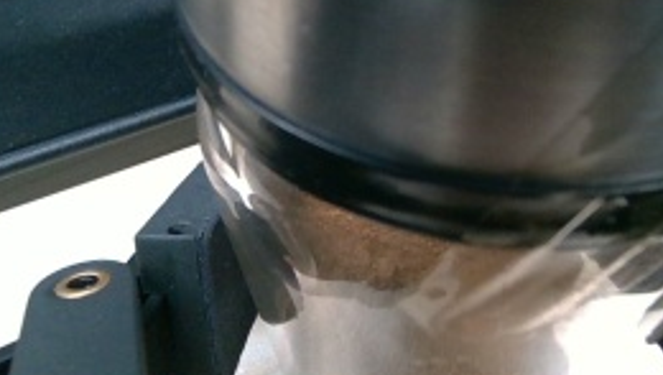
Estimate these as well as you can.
1. is the surface at [26, 146] behind the surface at [54, 59] depth-wise
True or false?
false
2. is the surface at [149, 72] behind the surface at [197, 332] depth-wise
True or false?
true
3. is the surface at [197, 213] behind the surface at [123, 172] depth-wise
True or false?
false
4. what is distance of the surface at [146, 177] to the camera
Report lengths in inches. Number only.
6.9
5. distance the surface at [149, 72] and the surface at [123, 172]
Report lengths in inches. Number only.
1.3
